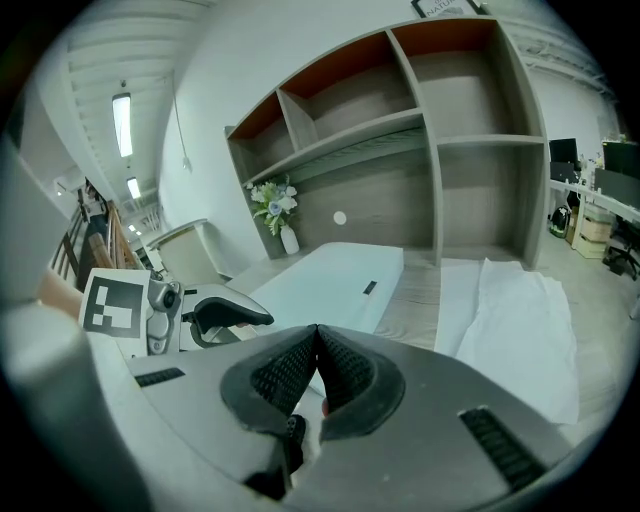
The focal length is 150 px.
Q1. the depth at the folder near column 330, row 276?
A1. 30.3 cm

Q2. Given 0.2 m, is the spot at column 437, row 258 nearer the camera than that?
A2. no

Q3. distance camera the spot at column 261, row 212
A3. 44.3 cm

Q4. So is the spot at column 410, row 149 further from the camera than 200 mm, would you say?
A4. yes

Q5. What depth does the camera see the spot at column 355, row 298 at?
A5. 22.7 cm

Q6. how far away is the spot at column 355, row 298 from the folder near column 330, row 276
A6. 8.7 cm

